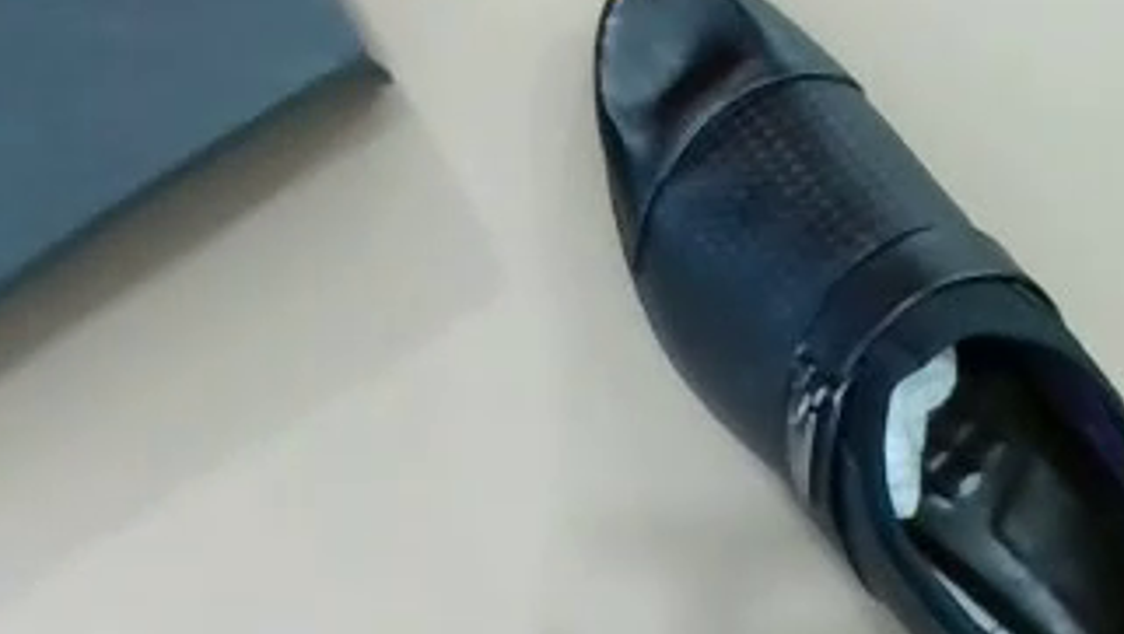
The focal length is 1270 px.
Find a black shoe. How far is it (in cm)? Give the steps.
Location: (828, 299)
Edge pixels: (762, 457), (1001, 250)
Size in pixels = √((1001 - 762)² + (457 - 250)²) = 316 px
True size ≈ 8.5 cm
Distance from the camera = focal length × true size / size in pixels = 1270 × 8.5 / 316 = 34.2 cm
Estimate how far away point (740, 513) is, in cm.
39.1
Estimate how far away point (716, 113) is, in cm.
37.0
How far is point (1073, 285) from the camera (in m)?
0.406
